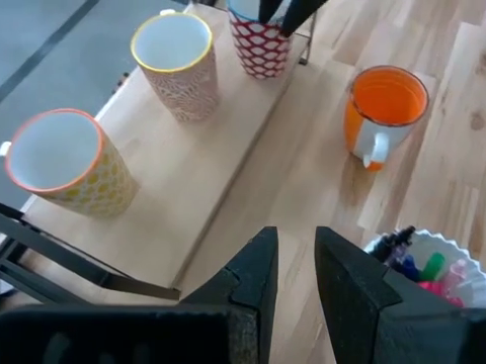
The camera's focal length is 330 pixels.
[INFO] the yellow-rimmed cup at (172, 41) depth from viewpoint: 0.371 m
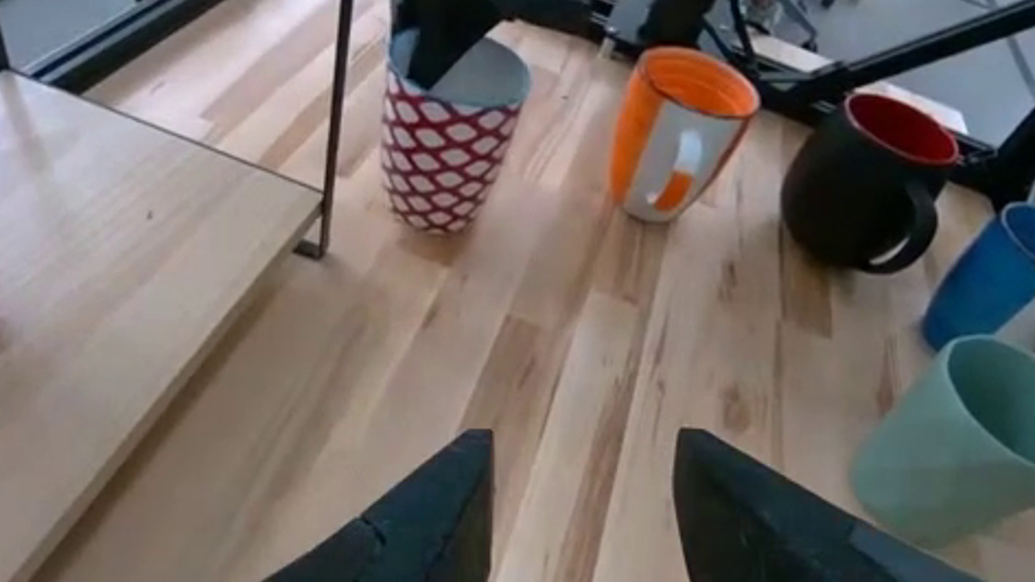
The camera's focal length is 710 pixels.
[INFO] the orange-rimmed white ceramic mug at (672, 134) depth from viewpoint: 0.456 m
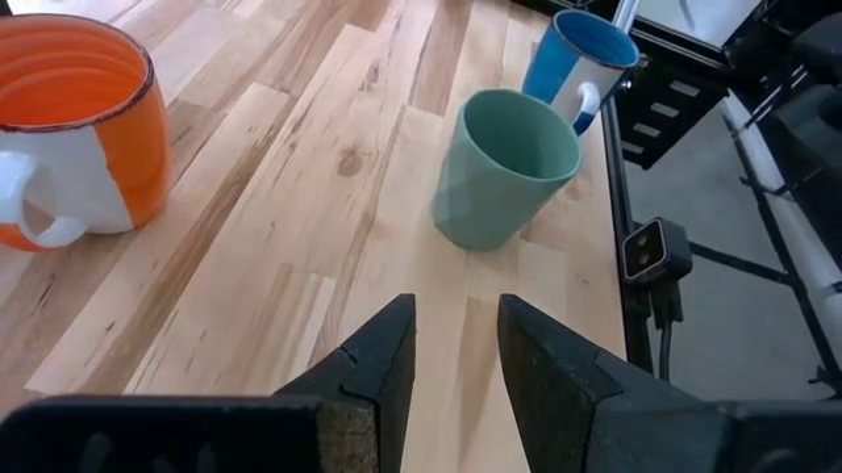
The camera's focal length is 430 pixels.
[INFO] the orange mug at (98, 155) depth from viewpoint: 0.208 m
